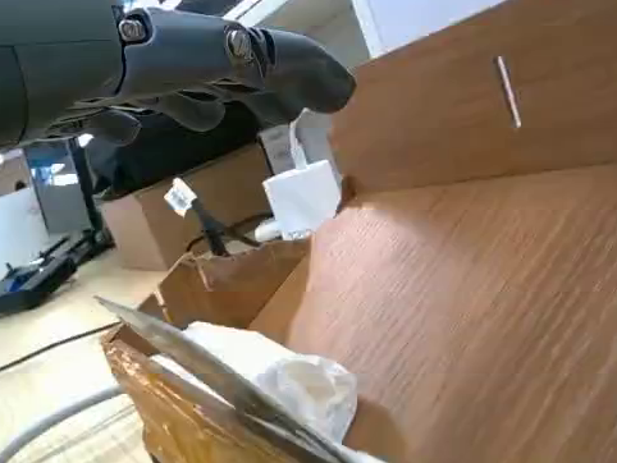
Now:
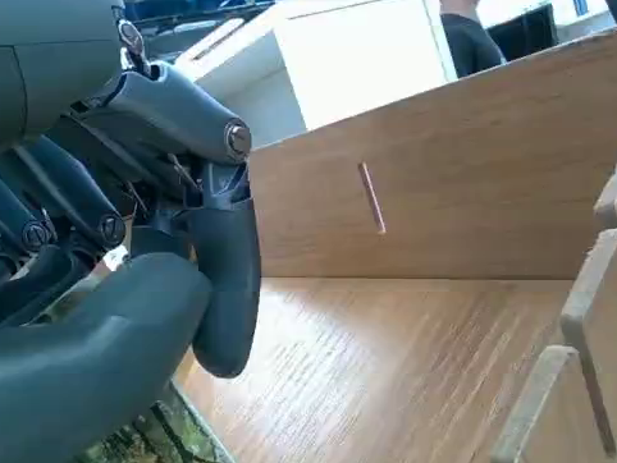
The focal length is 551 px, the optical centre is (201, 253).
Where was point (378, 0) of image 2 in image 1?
out of view
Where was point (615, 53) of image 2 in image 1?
out of view
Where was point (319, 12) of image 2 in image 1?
out of view
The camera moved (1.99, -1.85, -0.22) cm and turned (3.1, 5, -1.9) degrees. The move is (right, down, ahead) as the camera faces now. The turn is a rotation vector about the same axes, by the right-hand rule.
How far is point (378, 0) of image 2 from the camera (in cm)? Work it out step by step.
Match in image 1: out of view, so can't triangulate
Depth ≈ 50.6 cm
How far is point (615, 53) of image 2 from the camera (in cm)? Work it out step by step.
Match in image 1: out of view, so can't triangulate
Depth ≈ 12.5 cm
